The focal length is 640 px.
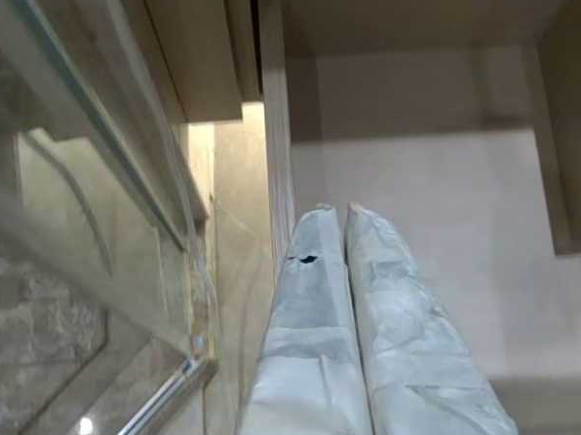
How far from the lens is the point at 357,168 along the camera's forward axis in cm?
55.6

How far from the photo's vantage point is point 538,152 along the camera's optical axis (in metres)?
0.56

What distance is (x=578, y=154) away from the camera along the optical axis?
51.9cm

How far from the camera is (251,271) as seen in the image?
2.542 ft

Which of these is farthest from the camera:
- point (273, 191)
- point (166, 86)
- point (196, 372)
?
point (196, 372)

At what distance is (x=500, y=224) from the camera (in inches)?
21.41

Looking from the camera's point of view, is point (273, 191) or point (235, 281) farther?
point (235, 281)

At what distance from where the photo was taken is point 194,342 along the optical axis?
70.4 cm

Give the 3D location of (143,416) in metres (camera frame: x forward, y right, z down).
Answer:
(0.675, -0.160, 0.216)

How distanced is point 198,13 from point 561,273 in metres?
0.36

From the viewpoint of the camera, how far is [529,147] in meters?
0.57

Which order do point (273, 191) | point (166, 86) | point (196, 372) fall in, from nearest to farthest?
point (273, 191) < point (166, 86) < point (196, 372)

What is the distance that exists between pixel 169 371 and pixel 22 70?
0.45 metres

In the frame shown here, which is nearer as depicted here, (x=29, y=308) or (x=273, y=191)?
(x=273, y=191)

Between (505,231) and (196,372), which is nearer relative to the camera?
(505,231)

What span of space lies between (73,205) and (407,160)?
0.30m

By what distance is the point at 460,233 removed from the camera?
54.1 cm

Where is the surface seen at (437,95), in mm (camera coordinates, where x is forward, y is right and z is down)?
(579, 131, -109)

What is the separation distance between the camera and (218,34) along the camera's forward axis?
49.8cm

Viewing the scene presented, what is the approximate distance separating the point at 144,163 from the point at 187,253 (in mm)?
217

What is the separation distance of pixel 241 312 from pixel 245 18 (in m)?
0.37

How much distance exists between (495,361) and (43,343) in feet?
1.63

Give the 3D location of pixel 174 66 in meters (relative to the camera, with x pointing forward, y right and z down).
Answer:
(0.533, -0.097, -0.125)
